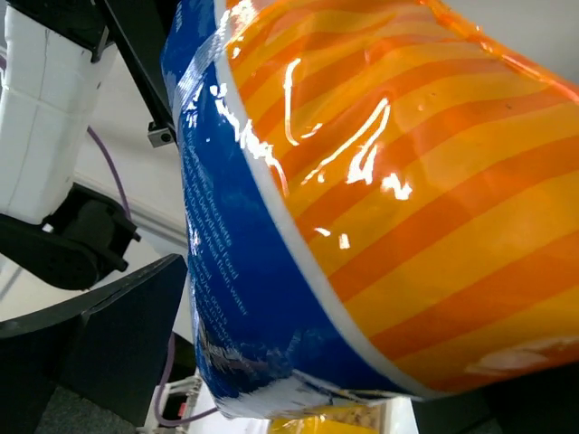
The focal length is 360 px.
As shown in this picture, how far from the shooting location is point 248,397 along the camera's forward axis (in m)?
0.117

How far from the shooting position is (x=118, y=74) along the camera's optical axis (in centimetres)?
52.9

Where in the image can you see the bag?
(362, 181)

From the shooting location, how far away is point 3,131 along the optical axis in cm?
27.8

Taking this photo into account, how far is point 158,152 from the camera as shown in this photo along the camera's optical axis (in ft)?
2.095

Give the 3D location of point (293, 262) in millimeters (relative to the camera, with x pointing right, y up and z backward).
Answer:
(-1, -10, -74)

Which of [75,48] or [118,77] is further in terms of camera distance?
[118,77]

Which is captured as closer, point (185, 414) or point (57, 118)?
point (57, 118)

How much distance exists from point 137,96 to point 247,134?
555 mm

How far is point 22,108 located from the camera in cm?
26.7

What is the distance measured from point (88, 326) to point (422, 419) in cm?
9.2

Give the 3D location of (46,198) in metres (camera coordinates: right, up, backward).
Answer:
(-0.228, 0.015, -0.319)

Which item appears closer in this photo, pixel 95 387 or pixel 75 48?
pixel 95 387

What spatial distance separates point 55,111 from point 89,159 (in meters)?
0.452

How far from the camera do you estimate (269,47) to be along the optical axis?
0.270 feet

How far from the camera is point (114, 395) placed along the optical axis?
0.299ft

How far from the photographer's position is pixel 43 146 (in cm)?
28.9
